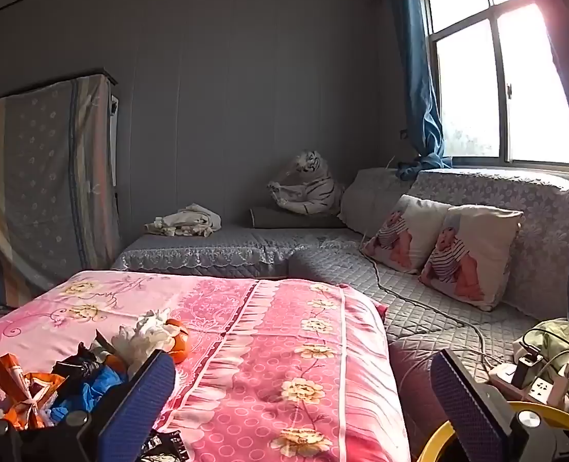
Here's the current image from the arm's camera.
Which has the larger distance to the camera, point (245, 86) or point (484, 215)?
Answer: point (245, 86)
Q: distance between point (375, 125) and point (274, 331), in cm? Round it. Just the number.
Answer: 263
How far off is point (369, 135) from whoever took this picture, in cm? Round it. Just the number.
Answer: 271
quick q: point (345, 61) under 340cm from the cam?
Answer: yes
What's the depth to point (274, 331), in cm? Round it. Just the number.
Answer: 48
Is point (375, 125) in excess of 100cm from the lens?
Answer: yes
